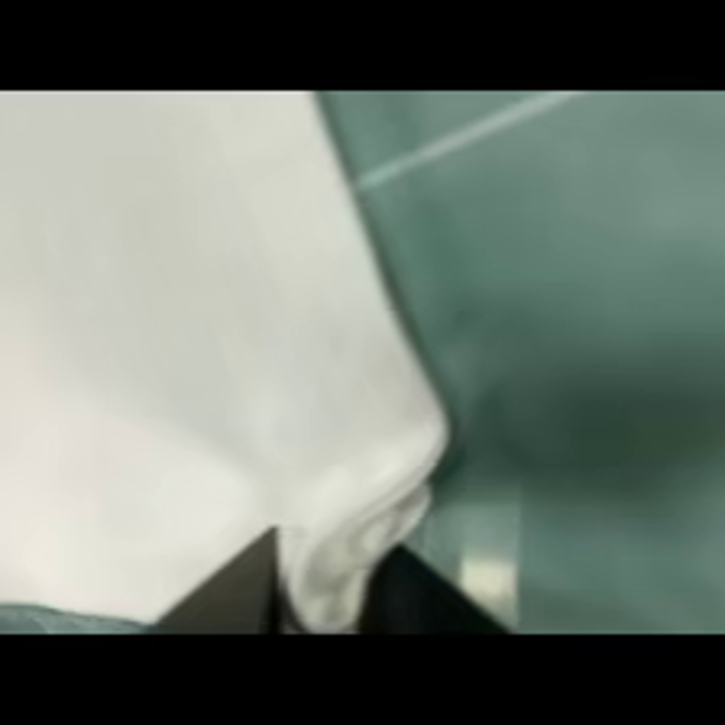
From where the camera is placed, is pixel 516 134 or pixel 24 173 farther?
pixel 24 173

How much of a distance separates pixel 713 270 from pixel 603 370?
2.5 cm

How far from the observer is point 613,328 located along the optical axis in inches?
4.86

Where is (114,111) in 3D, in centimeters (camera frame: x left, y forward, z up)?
(3.8, 14.2, 5.6)

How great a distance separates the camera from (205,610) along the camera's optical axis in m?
0.141

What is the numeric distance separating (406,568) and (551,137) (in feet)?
0.313

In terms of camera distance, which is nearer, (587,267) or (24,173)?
(587,267)

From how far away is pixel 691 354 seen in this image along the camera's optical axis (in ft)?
0.398

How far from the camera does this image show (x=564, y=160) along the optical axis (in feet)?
0.360

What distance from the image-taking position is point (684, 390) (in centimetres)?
12.6

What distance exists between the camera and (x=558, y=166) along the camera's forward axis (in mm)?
110

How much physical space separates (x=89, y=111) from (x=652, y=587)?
5.94 inches

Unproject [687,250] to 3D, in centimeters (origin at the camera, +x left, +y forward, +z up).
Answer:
(-5.5, 11.1, 2.3)

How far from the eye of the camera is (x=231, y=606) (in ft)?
0.465

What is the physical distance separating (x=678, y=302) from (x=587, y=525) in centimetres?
5.5

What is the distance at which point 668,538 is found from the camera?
0.485ft

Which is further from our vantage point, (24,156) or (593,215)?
(24,156)

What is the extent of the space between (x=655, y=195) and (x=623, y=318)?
22 millimetres

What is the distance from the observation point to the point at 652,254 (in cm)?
11.3

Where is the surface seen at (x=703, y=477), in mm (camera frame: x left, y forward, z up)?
(-71, 136, -14)
